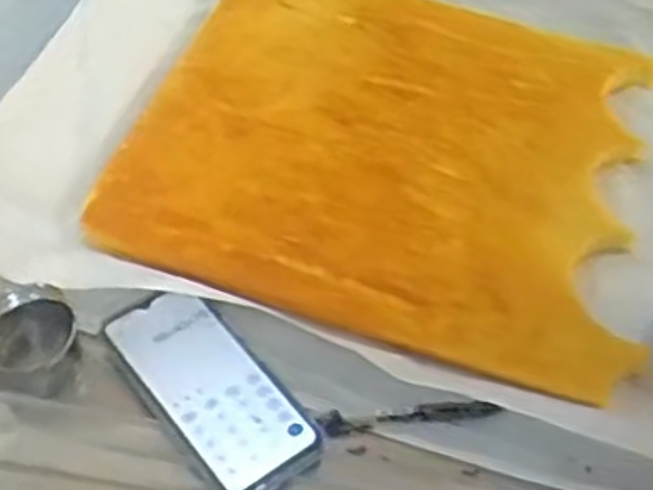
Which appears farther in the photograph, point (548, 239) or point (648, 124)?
point (648, 124)

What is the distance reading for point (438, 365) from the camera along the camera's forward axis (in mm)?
657

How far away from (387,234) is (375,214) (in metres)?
0.023

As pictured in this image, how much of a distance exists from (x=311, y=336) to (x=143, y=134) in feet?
0.723

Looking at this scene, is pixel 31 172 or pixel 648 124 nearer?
pixel 31 172

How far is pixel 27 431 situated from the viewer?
621 mm

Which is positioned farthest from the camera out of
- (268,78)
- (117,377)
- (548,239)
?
(268,78)

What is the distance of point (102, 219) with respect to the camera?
708mm

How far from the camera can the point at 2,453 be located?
0.615m

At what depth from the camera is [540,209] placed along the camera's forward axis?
74.1 cm

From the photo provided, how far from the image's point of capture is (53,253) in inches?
26.44

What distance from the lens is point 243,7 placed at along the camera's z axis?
83.4 cm

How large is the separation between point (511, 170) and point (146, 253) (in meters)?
0.289

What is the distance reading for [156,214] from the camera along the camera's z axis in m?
0.710

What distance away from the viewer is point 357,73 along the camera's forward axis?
81.2 centimetres

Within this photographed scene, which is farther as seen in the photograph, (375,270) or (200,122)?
(200,122)

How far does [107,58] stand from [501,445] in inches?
17.24

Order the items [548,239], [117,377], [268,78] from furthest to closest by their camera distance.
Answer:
[268,78], [548,239], [117,377]

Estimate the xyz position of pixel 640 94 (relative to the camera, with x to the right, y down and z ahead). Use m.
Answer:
(0.266, -0.128, 0.822)

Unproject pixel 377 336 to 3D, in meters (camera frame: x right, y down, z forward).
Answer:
(0.035, 0.063, 0.666)

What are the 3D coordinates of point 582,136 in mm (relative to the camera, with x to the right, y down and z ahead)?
(208, -88, 786)

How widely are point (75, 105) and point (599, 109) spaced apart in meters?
0.427

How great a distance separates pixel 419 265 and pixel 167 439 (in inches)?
8.52
